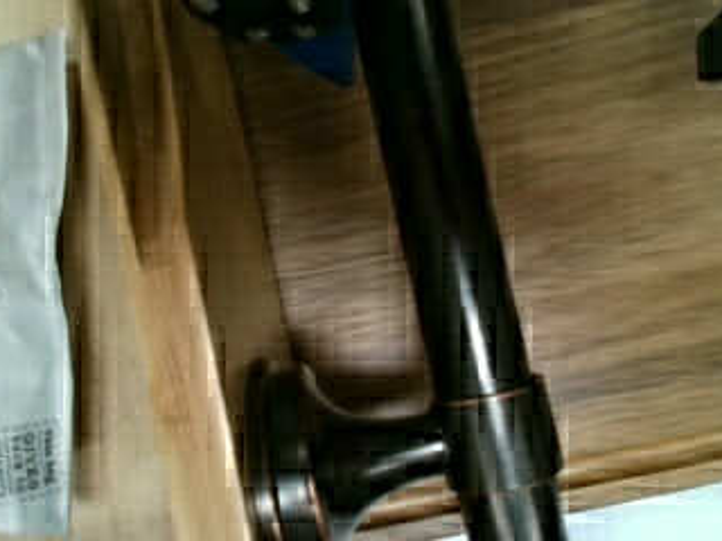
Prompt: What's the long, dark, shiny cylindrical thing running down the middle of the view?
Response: a dark bar handle

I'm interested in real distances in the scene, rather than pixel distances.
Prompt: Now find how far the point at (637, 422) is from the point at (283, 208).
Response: About 127 mm.

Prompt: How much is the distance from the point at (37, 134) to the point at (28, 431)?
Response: About 88 mm.

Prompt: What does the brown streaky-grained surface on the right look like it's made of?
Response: wood

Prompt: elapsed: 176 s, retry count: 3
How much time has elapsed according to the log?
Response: 176 s

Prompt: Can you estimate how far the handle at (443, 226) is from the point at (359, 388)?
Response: About 85 mm.

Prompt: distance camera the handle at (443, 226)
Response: About 145 mm.

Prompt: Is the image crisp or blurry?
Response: blurry, with compression artifacts

